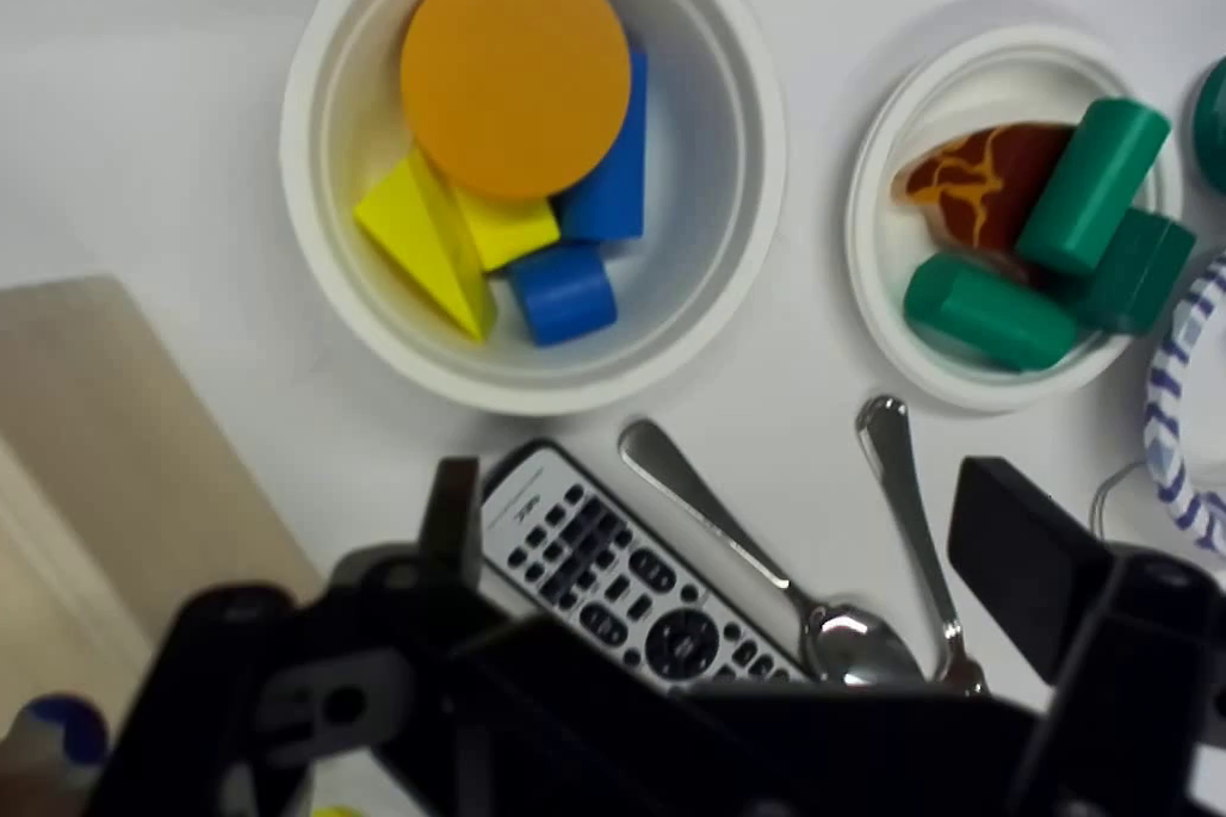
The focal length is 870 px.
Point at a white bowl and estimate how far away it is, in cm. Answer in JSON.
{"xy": [682, 272], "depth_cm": 30.1}
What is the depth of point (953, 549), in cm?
15.9
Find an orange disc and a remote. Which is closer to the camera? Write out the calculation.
Orange disc: at (513, 63), depth ≈ 26.5 cm
Remote: at (571, 546), depth ≈ 32.7 cm
Compare the depths: 26.5 < 32.7
Answer: orange disc
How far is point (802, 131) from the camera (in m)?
0.343
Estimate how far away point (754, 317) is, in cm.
35.1
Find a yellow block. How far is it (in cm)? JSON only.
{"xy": [407, 212], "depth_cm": 26.9}
